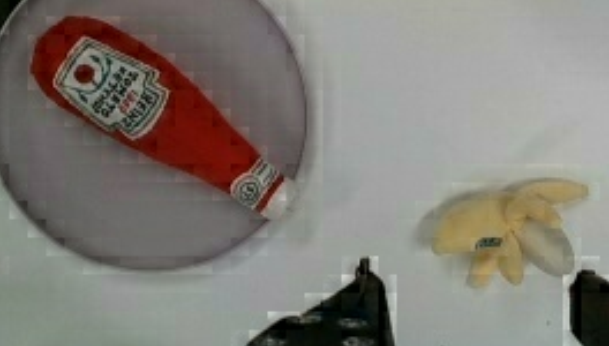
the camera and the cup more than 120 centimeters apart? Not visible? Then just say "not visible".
not visible
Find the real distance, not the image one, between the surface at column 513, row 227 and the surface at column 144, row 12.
33.5 centimeters
